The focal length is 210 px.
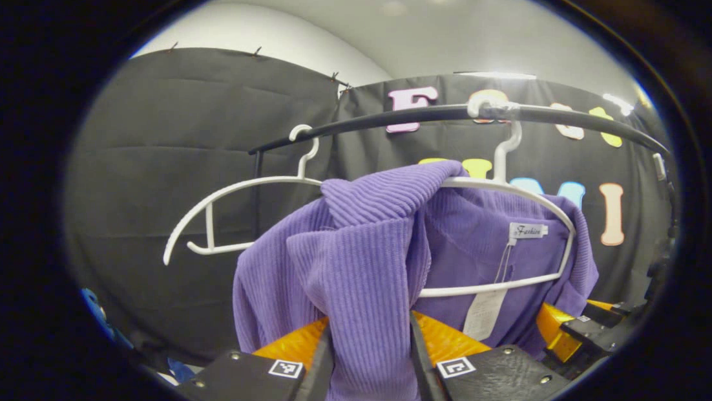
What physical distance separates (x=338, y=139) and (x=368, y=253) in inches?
46.73

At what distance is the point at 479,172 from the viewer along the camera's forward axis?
2.406 feet

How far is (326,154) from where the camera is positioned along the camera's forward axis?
1166mm

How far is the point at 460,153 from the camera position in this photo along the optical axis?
799 mm

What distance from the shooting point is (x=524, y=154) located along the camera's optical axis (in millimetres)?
618

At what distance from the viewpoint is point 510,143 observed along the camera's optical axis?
0.094 metres

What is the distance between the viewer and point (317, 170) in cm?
112.2

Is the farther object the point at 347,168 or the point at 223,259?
the point at 347,168

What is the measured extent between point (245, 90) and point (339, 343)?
1.152 metres

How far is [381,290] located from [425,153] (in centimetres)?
93.2

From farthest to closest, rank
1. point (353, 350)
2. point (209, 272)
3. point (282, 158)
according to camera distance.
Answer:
point (282, 158) > point (209, 272) > point (353, 350)

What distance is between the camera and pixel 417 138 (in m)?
0.929

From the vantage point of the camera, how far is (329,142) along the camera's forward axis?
3.861 feet

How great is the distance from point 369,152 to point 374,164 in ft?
0.288

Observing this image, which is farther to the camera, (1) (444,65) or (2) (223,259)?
(1) (444,65)

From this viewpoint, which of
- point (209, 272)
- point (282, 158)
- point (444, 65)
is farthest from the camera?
point (444, 65)

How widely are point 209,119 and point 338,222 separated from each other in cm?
97.8

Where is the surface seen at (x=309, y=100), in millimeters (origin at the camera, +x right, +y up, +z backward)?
(-283, 676, -1076)

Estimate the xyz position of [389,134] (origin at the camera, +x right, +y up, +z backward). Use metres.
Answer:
(0.168, 0.387, -1.009)

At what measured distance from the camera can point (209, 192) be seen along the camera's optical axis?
69.9 cm

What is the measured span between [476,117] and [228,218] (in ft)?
3.010

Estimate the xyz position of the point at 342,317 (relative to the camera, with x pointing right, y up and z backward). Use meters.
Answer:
(-0.006, -0.050, -0.066)

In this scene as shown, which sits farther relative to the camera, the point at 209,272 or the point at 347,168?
the point at 347,168
